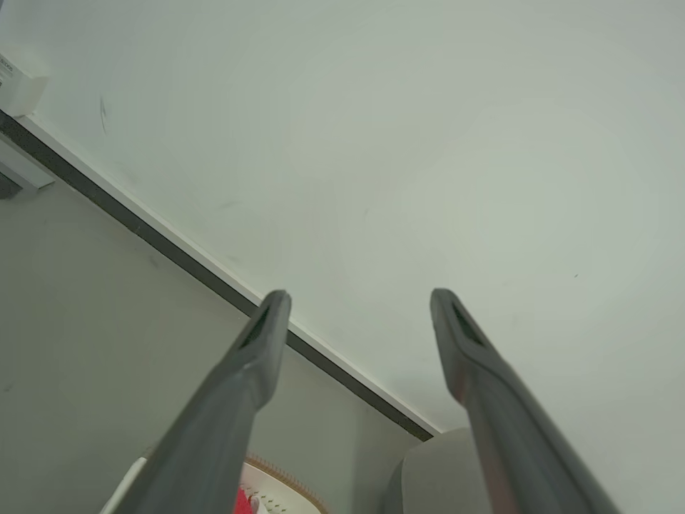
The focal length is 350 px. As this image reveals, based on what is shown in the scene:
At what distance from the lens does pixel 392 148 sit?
0.621 metres

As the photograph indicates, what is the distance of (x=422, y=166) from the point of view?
2.072ft

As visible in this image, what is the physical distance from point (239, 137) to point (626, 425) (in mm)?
1218

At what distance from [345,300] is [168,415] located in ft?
1.316

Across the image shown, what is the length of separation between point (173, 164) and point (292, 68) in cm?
28.6

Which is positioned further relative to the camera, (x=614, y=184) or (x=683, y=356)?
(x=683, y=356)

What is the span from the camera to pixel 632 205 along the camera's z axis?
2.053ft

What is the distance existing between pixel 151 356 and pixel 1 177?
1.225ft

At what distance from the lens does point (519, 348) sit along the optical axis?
802 mm

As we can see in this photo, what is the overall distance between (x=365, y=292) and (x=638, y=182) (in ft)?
1.823

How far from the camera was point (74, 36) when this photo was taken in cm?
57.7

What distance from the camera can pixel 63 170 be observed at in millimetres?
672

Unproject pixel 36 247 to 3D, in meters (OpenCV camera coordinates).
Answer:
(-0.505, -0.016, 0.570)

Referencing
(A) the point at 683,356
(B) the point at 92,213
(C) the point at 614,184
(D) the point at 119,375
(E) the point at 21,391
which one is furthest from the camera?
(A) the point at 683,356

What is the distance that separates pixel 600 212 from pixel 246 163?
0.671 metres

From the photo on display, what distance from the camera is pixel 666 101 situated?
54.2cm

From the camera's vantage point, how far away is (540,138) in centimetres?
59.1

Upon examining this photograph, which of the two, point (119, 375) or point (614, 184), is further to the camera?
point (614, 184)

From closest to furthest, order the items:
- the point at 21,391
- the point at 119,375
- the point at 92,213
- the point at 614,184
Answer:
the point at 21,391
the point at 119,375
the point at 614,184
the point at 92,213

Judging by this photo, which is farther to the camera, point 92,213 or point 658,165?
point 92,213

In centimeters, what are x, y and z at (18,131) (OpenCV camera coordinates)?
(-59.0, -22.9, 63.0)

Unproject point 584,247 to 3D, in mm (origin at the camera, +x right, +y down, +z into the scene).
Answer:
(483, -20, 672)

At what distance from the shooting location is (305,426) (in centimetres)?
72.7
